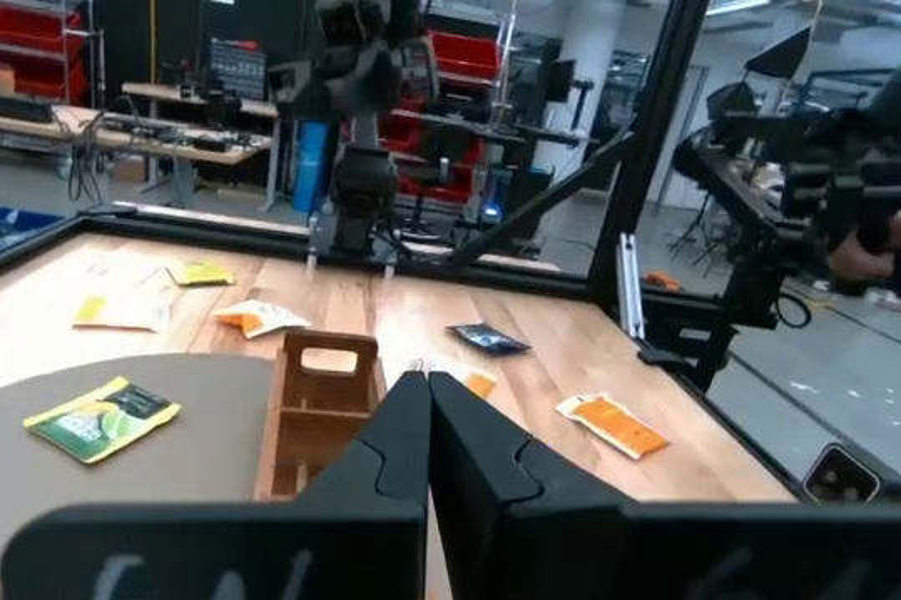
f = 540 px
**What's the fingertip-to-target distance if the target is the yellow-green paper tea sachet located at x=97, y=423?**
Approximately 328 mm.

